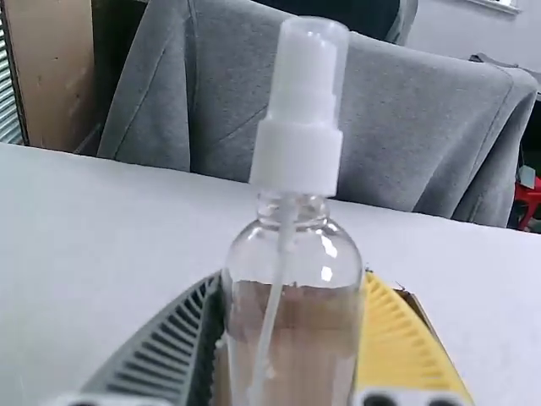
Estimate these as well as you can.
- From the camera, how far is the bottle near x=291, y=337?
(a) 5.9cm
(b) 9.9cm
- b
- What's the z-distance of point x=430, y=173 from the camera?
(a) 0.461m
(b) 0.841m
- a
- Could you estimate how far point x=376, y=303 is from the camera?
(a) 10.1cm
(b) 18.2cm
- a
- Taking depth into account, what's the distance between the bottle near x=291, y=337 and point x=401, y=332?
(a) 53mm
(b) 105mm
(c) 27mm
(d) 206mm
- c
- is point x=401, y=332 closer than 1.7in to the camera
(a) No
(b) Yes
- a
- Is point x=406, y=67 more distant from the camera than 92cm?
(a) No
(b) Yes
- a
